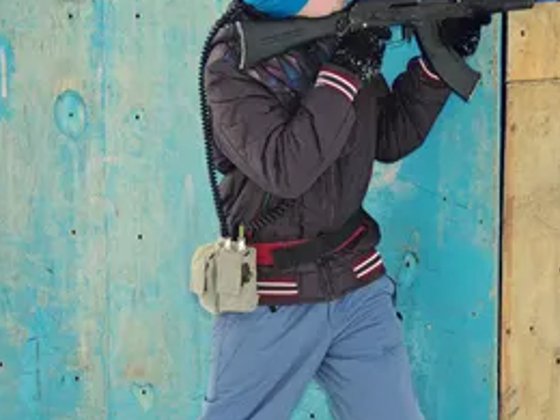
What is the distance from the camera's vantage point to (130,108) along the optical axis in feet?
15.4

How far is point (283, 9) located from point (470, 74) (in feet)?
1.48

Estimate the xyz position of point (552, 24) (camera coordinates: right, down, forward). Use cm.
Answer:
(66, -45, 401)

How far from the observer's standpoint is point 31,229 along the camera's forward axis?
5034mm

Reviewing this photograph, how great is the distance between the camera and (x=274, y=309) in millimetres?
3863

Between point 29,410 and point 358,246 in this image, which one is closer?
point 358,246

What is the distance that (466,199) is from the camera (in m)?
4.04

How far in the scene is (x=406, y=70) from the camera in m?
3.96

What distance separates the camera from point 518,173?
4.00 metres

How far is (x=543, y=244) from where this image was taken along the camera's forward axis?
409 centimetres

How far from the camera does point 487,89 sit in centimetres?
394

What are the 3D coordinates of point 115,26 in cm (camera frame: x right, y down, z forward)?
(-47, -52, 470)

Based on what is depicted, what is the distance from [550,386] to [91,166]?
60.0 inches

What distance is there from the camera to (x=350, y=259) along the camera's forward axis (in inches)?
153

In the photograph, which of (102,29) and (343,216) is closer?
(343,216)

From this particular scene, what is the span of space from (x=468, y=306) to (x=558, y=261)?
26 cm

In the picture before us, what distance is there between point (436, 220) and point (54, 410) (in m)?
1.55

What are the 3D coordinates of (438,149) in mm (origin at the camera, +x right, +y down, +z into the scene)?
(389, -148, 4061)

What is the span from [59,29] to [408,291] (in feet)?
4.56

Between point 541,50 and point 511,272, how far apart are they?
0.54m
